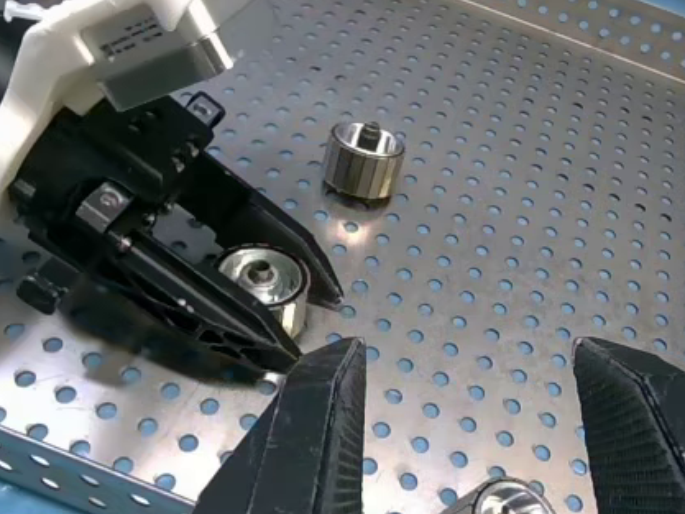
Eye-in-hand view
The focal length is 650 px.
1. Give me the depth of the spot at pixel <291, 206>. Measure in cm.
29.7cm
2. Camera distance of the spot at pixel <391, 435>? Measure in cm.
22.9cm
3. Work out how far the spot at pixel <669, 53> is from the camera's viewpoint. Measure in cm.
42.9cm
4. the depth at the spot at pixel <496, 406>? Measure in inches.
9.6in
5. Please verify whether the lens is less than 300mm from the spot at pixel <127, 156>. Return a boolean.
true
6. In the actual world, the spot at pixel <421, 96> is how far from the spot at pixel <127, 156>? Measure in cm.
20.5cm
